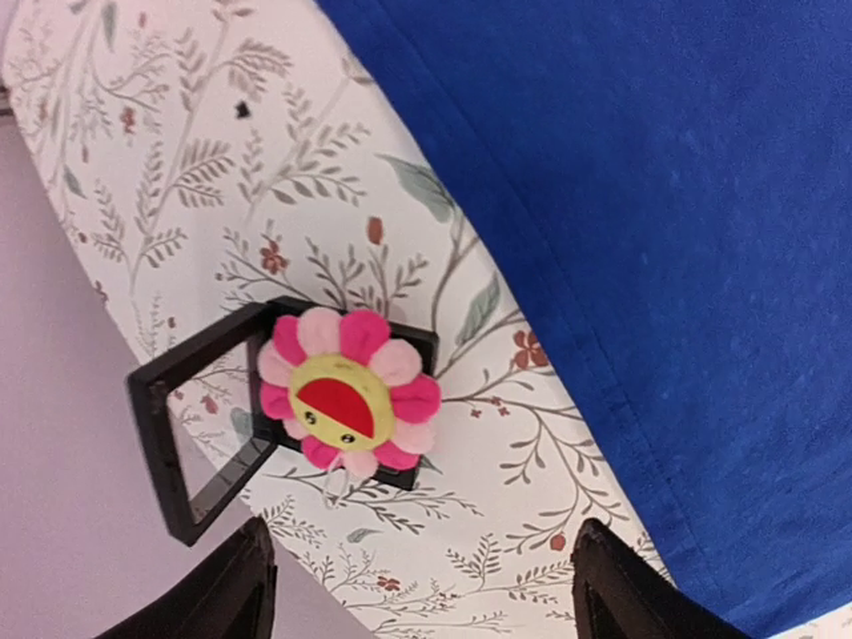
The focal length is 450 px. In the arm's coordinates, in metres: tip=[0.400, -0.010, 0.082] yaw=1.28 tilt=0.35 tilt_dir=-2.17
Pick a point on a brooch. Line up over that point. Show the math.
Brooch: at (349, 392)
Going straight down, the gripper lands at: (494, 392)
Gap right in the image ≈ -0.043 m
Gap up in the image ≈ 0.006 m
Image right, in the arm's axes = (cos(yaw), sin(yaw)) = (cos(1.28), sin(1.28)) = (0.287, 0.958)
Image up, in the arm's axes = (-sin(yaw), cos(yaw)) = (-0.958, 0.287)
Move = gap right · image right + gap up · image up = -0.043 · (0.287, 0.958) + 0.006 · (-0.958, 0.287) = (-0.018, -0.039) m
New position = tip + move = (0.400, -0.010) + (-0.018, -0.039) = (0.382, -0.049) m
Length of the move = √((-0.018)² + (-0.039)²) = 0.043 m
Lined up before moving (within 0.02 m)? 0.043 ≥ 0.02, so no
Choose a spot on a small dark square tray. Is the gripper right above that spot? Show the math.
Small dark square tray: at (168, 427)
Going straight down, the gripper lands at: (494, 392)
Gap right in the image ≈ -0.081 m
Gap up in the image ≈ 0.009 m (measured parallel to the ground, though from here the point appears below the landing spot)
Image right, in the arm's axes = (cos(yaw), sin(yaw)) = (cos(1.28), sin(1.28)) = (0.287, 0.958)
Image up, in the arm's axes = (-sin(yaw), cos(yaw)) = (-0.958, 0.287)
Move = gap right · image right + gap up · image up = -0.081 · (0.287, 0.958) + 0.009 · (-0.958, 0.287) = (-0.032, -0.075) m
New position = tip + move = (0.400, -0.010) + (-0.032, -0.075) = (0.368, -0.085) m
Length of the move = √((-0.032)² + (-0.075)²) = 0.082 m
Lined up (within 0.02 m)? 0.082 ≥ 0.02, so no
